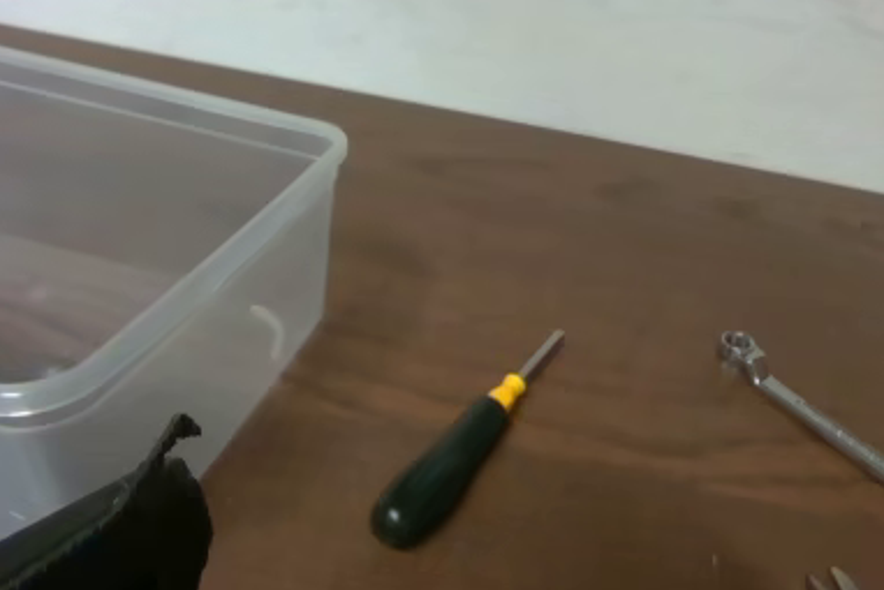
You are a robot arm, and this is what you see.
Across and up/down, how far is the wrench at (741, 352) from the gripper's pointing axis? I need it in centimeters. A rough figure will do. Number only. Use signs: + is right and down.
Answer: [10, 15]
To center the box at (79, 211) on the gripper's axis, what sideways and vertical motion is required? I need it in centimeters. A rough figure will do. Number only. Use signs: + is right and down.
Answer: [-24, 7]
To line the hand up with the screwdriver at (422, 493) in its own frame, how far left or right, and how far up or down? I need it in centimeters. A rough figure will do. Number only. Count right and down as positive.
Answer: [-5, 13]
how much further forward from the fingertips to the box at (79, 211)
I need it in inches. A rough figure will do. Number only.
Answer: 11
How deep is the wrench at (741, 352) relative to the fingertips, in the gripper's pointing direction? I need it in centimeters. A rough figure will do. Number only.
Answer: 27
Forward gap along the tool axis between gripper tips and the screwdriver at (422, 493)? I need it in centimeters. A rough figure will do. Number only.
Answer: 14
